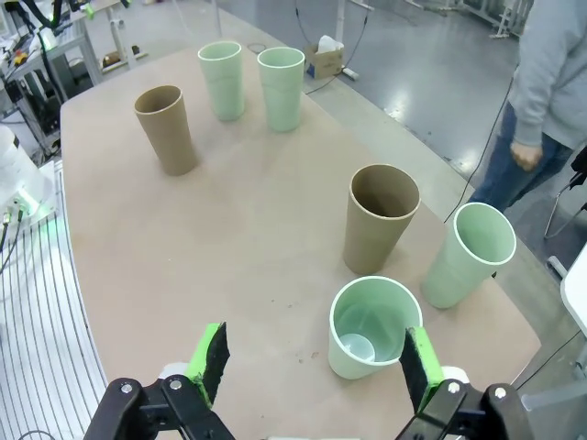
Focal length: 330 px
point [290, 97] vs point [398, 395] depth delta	21 centimeters
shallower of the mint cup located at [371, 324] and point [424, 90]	The mint cup located at [371, 324]
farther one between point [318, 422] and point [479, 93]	Point [479, 93]
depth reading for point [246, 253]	52 centimeters
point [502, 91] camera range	249 centimeters
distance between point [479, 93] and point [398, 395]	290 centimeters
